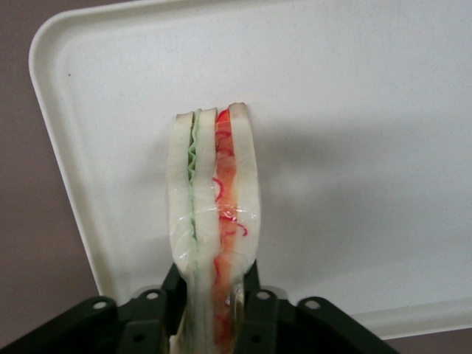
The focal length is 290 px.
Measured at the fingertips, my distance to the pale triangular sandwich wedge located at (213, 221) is 1.7 inches.
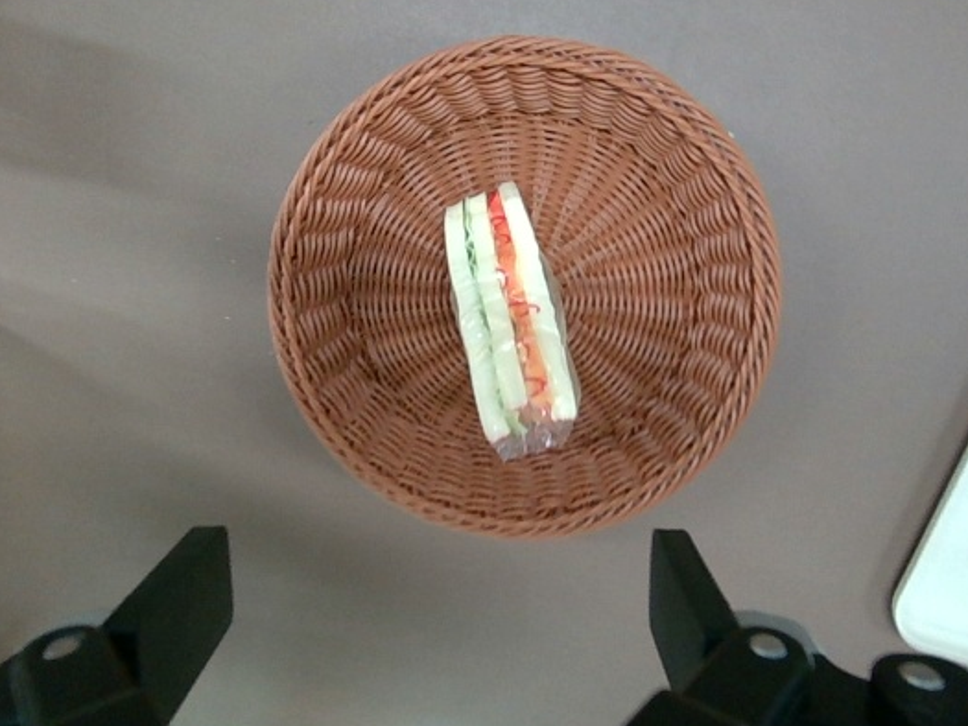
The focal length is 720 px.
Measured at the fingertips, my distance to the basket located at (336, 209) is 11.6 inches.
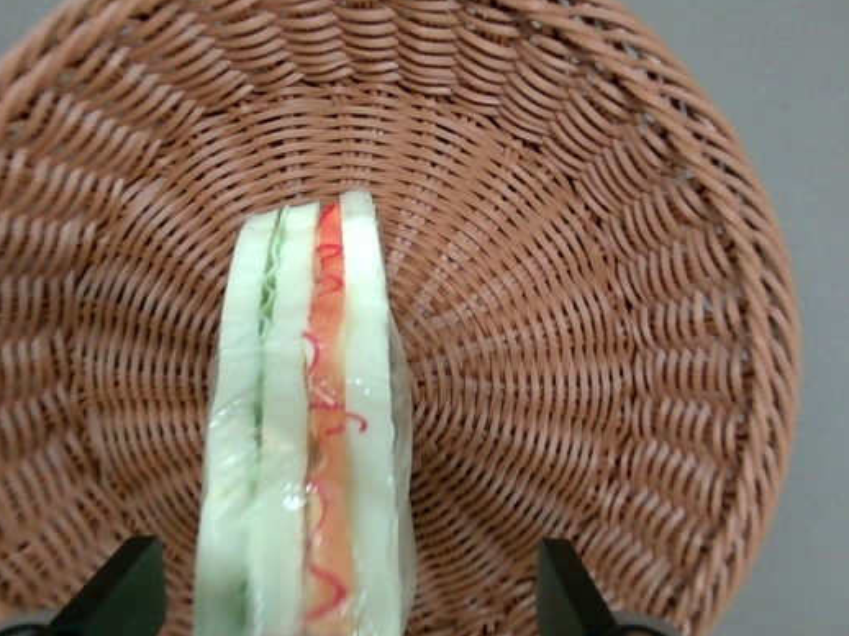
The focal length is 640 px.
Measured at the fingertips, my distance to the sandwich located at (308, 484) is 0.9 inches.
